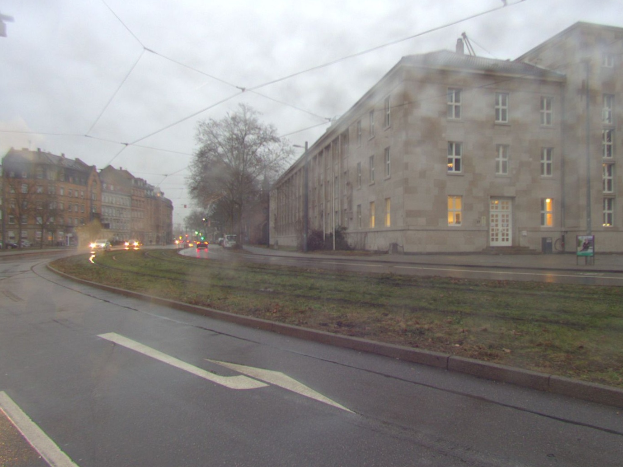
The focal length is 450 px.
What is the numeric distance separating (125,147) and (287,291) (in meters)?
13.8

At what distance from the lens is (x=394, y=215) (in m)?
30.6

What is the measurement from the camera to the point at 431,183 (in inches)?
1152

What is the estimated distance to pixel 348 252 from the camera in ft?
111

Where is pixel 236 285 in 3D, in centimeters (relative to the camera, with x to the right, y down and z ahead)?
(-225, 153, 1384)

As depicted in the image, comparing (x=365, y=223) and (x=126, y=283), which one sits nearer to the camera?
(x=126, y=283)

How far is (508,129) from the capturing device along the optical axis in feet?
100

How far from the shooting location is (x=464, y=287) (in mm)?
12674

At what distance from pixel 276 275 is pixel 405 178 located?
14940mm

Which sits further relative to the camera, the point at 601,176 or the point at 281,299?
the point at 601,176

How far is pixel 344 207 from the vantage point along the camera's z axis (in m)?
43.5

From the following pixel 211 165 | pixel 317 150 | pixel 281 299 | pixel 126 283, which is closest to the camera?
pixel 281 299

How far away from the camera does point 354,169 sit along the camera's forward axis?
3928 cm

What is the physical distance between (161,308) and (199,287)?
302 centimetres

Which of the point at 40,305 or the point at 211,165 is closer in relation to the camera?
the point at 40,305

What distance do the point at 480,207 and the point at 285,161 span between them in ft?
101

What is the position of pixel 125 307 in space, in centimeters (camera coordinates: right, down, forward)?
(-402, 157, 990)

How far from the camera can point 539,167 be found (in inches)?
1222

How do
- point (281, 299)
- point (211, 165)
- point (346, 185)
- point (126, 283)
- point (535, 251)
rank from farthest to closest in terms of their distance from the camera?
1. point (211, 165)
2. point (346, 185)
3. point (535, 251)
4. point (126, 283)
5. point (281, 299)

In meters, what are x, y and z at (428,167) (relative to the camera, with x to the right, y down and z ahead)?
(7.70, -4.18, 29.28)

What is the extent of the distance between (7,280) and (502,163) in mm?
28729

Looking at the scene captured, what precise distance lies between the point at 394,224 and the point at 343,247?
6.57 m

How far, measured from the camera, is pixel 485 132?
1191 inches
